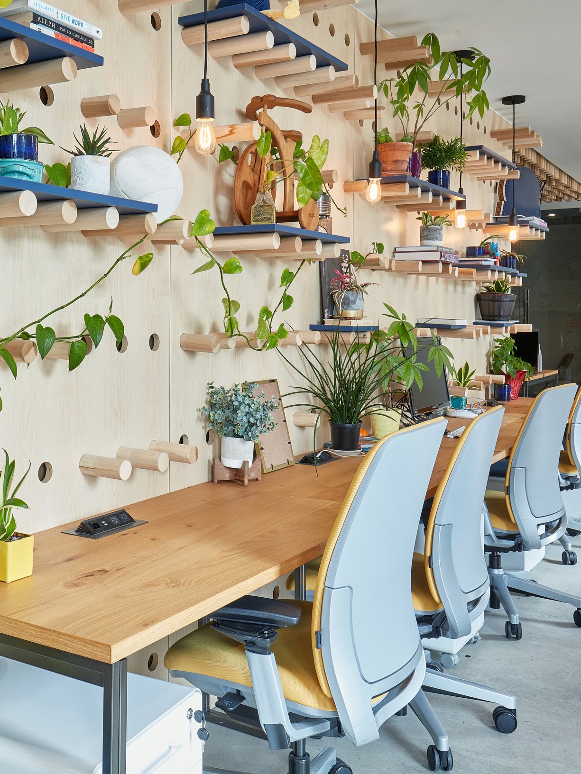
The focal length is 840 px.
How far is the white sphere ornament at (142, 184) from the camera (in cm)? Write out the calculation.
Opposite edges: (158, 147), (158, 223)
Actual size ≈ 18.3 cm
Apparent size = 223 - 147 = 76 px
Distance = focal length * actual size / apparent size = 840 * 18.3 / 76 = 202.3 cm
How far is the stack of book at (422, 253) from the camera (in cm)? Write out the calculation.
Opposite edges: (393, 252), (459, 255)
Actual size ≈ 30.5 cm
Apparent size = sqrt((459 - 393)^2 + (255 - 252)^2) = 66 px
Distance = focal length * actual size / apparent size = 840 * 30.5 / 66 = 388.2 cm
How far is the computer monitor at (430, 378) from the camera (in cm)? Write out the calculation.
Opposite edges: (425, 336), (430, 412)
Actual size ≈ 36.0 cm
Apparent size = sqrt((430 - 425)^2 + (412 - 336)^2) = 76 px
Distance = focal length * actual size / apparent size = 840 * 36.0 / 76 = 397.9 cm
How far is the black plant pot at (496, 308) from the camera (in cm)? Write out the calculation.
Opposite edges: (475, 297), (516, 297)
Actual size ≈ 24.6 cm
Apparent size = 516 - 475 = 41 px
Distance = focal length * actual size / apparent size = 840 * 24.6 / 41 = 504.0 cm
